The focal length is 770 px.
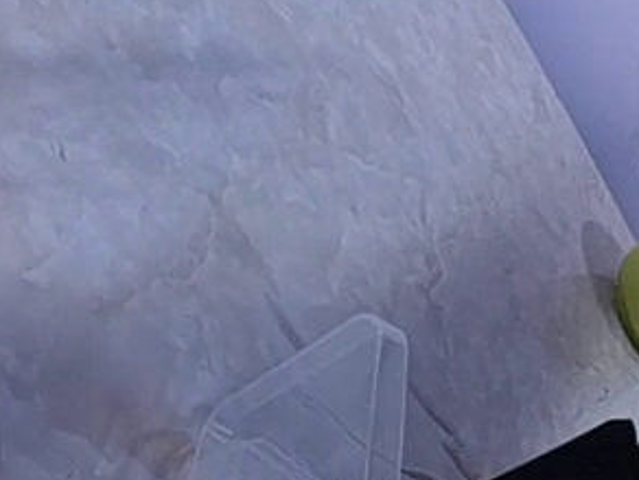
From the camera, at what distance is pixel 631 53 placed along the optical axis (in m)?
0.70

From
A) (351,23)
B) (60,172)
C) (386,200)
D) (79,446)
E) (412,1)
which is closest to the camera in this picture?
(79,446)

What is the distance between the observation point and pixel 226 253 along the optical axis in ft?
0.83

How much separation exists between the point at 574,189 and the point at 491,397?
28.3 cm

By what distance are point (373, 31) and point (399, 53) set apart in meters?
0.02

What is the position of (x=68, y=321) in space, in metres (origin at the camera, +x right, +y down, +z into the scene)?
(-0.066, 0.022, 0.196)

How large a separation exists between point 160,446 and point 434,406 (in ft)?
0.45

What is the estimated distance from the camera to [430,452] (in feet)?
0.94

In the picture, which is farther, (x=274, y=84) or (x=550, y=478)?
(x=274, y=84)

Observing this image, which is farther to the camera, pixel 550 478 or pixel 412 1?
pixel 412 1

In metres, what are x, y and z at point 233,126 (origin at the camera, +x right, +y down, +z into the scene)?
(-0.032, -0.042, 0.285)

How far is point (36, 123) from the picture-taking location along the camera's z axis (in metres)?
0.21

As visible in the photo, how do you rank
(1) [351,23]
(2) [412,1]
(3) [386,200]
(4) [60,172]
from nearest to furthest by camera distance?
(4) [60,172], (3) [386,200], (1) [351,23], (2) [412,1]

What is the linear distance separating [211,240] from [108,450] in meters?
0.09

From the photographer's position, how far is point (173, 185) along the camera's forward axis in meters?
0.25

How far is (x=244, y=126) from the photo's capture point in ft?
0.95

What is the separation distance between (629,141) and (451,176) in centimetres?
38.5

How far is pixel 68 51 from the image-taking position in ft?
0.77

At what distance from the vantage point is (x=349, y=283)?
0.30 meters

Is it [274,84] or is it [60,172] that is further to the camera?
[274,84]

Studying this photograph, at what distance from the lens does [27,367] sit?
18.0 cm

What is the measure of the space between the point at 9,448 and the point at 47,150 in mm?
88

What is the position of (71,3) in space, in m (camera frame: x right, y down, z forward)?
(-0.085, -0.079, 0.246)
